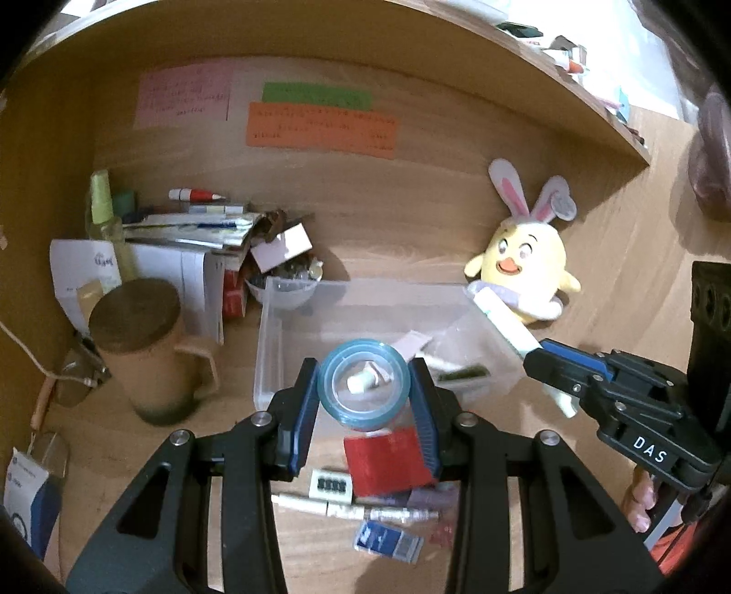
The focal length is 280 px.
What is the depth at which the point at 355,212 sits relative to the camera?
1.336ft

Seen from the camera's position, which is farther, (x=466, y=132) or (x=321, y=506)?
(x=466, y=132)

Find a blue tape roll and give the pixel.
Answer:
(363, 384)

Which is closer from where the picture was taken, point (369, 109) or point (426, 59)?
point (426, 59)

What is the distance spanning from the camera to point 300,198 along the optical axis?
0.37 m

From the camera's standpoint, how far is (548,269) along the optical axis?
367mm

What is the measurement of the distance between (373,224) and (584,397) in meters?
0.37

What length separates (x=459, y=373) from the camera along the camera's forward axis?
0.934 feet

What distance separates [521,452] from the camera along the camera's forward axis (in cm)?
6.4

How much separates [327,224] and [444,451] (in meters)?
0.38

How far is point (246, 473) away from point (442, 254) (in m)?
0.48

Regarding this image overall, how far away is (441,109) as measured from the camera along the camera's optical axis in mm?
340

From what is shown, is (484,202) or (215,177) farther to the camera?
(484,202)

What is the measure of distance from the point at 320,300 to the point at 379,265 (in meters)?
0.17

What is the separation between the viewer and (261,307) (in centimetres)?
37.7

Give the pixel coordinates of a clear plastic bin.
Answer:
(269,347)

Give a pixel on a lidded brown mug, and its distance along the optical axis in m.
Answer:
[151,356], 0.159 m

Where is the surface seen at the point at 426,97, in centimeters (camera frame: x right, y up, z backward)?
(8.7, 28.7, -32.5)

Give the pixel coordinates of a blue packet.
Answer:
[388,541]

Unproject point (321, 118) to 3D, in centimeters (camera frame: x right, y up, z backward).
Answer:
(-5.9, 23.6, -31.7)

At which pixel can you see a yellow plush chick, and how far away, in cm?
(526,264), 37.9 cm

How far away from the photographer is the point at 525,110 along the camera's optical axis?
1.049 feet

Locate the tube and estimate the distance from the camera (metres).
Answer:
(502, 324), 0.164 metres
